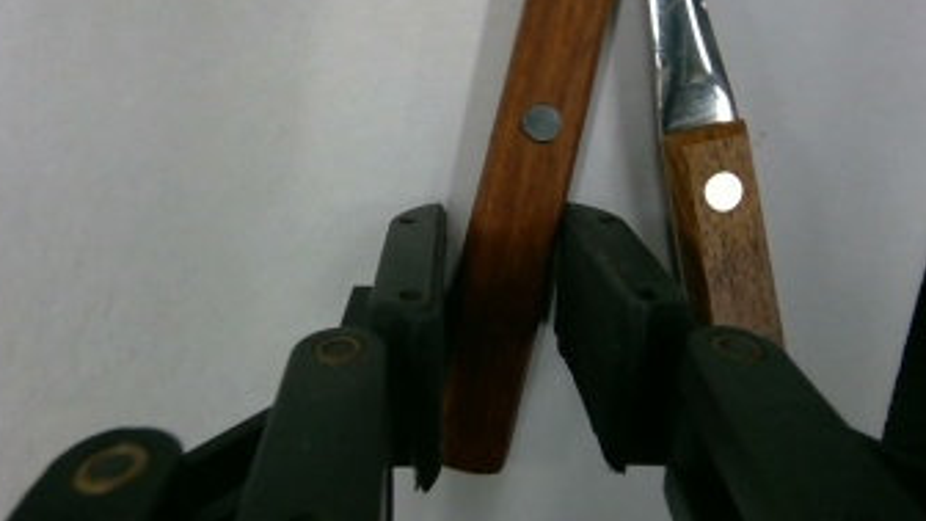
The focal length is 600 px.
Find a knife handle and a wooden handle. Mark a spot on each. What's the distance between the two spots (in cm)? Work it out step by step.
Knife handle: at (720, 230), depth: about 9.9 cm
Wooden handle: at (500, 293), depth: about 9.0 cm
Difference across the image: about 3.8 cm
Depth difference = 9.9 - 9.0 = 0.9 cm
Straight-line distance = sqrt(difference across the image^2 + depth difference^2) = sqrt(3.8^2 + 0.9^2) = 3.9 cm
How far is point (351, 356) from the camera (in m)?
0.064
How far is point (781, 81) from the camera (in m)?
0.106
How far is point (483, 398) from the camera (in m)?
0.091
